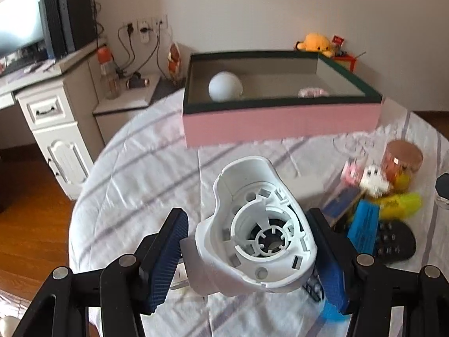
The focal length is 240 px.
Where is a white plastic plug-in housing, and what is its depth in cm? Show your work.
Location: (255, 237)
Edge pixels: (194, 229), (307, 221)
Apparent size = sqrt((307 - 194)^2 + (229 - 221)^2) = 113 px
Real size: about 4.6 cm
Depth = focal length * real size / apparent size = 240 * 4.6 / 113 = 9.8 cm
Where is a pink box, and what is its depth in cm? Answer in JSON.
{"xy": [281, 123], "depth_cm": 29.9}
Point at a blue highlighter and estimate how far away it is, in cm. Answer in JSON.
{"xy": [366, 226], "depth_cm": 16.8}
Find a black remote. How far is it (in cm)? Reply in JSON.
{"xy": [393, 241], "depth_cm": 17.0}
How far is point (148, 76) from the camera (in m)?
1.25
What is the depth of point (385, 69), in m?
1.50
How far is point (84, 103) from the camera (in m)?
0.89
